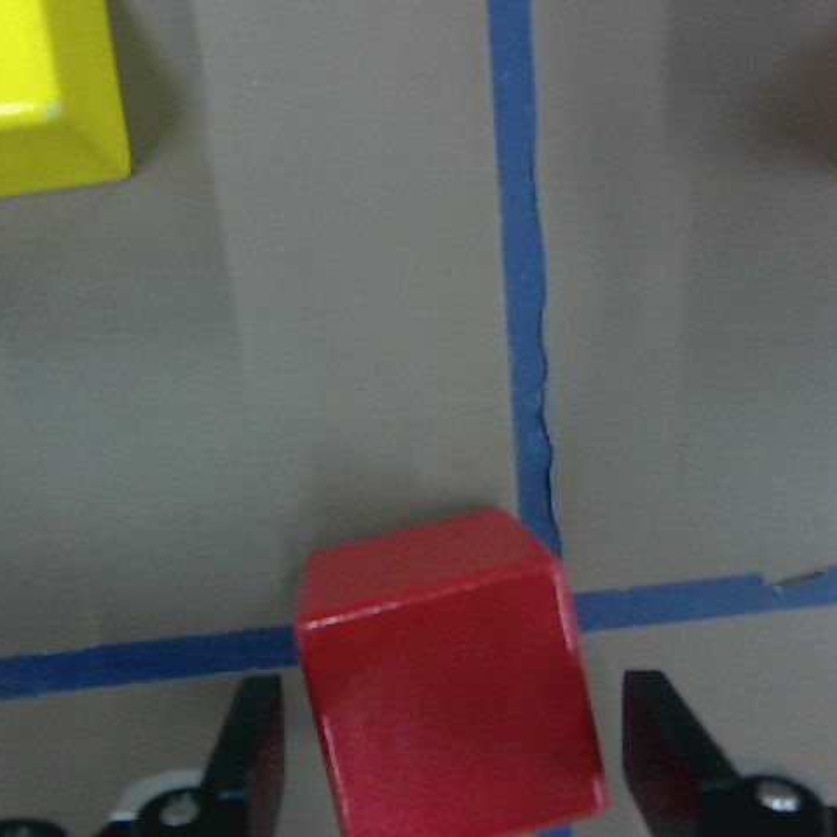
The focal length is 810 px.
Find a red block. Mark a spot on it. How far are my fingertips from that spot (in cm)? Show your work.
Where the fingertips would meet: at (449, 711), depth ≈ 16.0 cm
Red block: at (438, 640), depth ≈ 14.8 cm
Forward = object depth - fingertip depth = 14.8 - 16.0 = -1.2 cm
Right of the fingertips ≈ -0.3 cm
Down from the fingertips ≈ -1.7 cm
Total distance = sqrt(forward^2 + right^2 + down^2) = sqrt((-1.2)^2 + (-0.3)^2 + (-1.7)^2) = 2.1 cm
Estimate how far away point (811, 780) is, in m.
0.20
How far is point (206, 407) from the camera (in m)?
0.19
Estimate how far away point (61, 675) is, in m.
0.19
